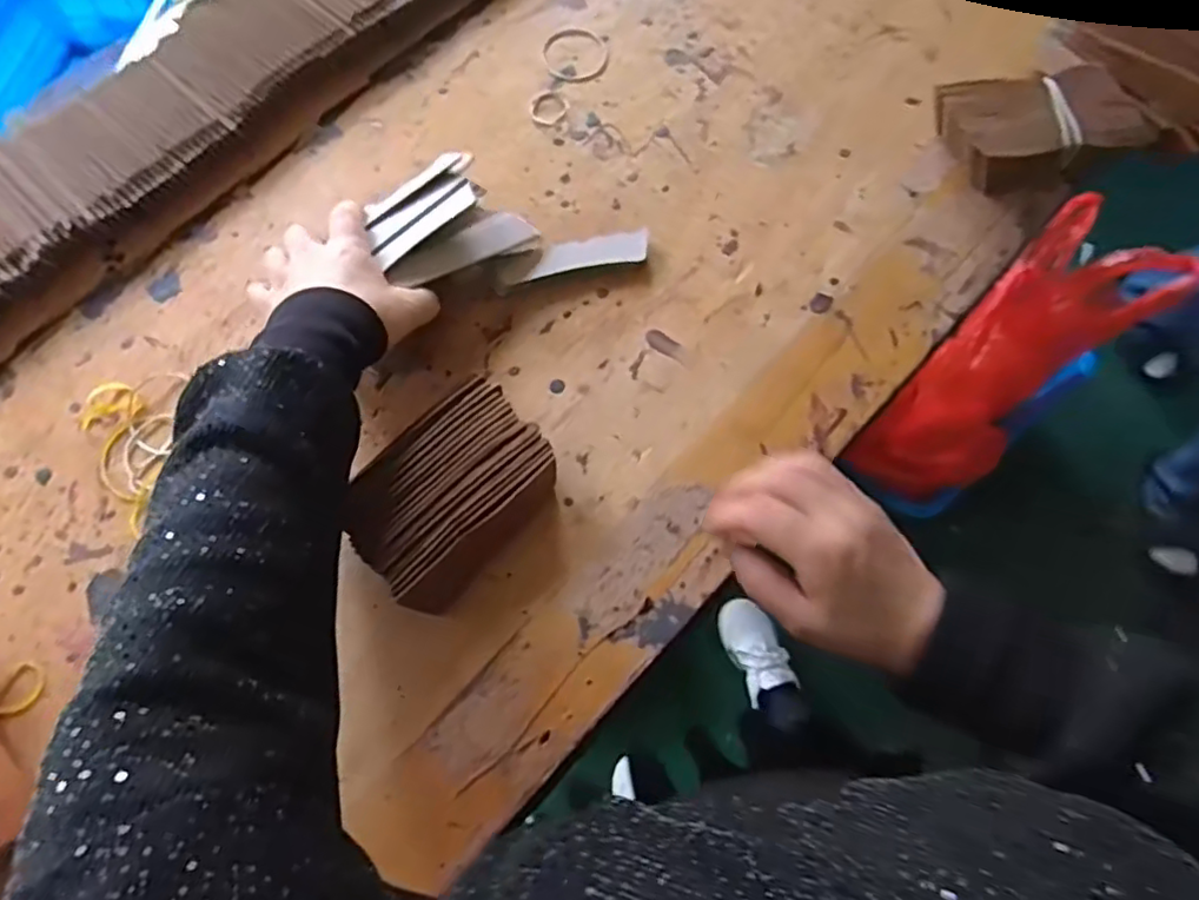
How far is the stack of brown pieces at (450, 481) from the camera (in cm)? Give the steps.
Endpoints: (376, 572), (531, 423)
Real span ≈ 13.3 cm
Apparent span = sqrt((531 - 376)^2 + (572 - 423)^2) = 215 px
Focal length ≈ 710 px
Distance from the camera = focal length * real span / apparent span = 710 * 13.3 / 215 = 43.9 cm
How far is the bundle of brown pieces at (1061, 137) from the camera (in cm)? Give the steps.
Endpoints: (947, 149), (1151, 118)
Real span ≈ 15.0 cm
Apparent span = sqrt((1151 - 947)^2 + (149 - 118)^2) = 206 px
Distance from the camera = focal length * real span / apparent span = 710 * 15.0 / 206 = 51.7 cm
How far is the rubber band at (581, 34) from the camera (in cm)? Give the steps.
Endpoints: (541, 54), (610, 54)
Real span ≈ 5.6 cm
Apparent span = 610 - 541 = 69 px
Distance from the camera = focal length * real span / apparent span = 710 * 5.6 / 69 = 57.6 cm
